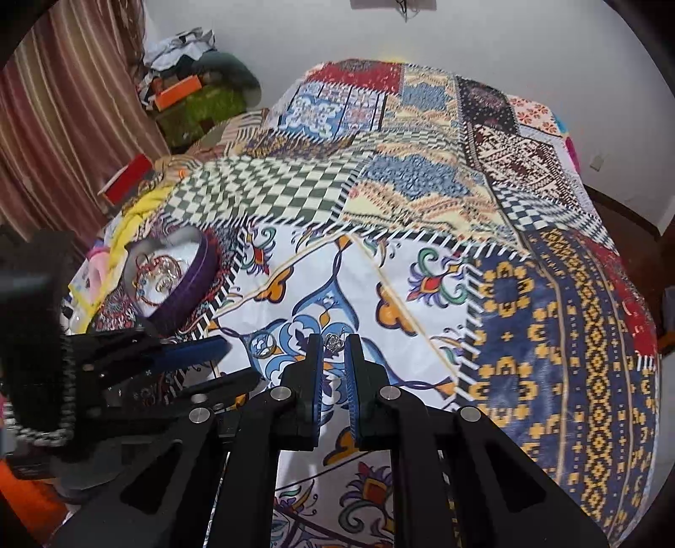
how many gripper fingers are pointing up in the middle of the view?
there are two gripper fingers.
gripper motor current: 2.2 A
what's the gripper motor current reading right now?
2.2 A
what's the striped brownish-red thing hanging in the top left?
a curtain
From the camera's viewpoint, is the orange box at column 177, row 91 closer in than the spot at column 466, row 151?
No.
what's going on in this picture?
a black gripper is reaching over a bed with a colorful patchwork-patterned cover, with an open container of jewelry on the left and a pile of stuff in the back corner.
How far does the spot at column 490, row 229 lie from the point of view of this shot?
0.191 m.
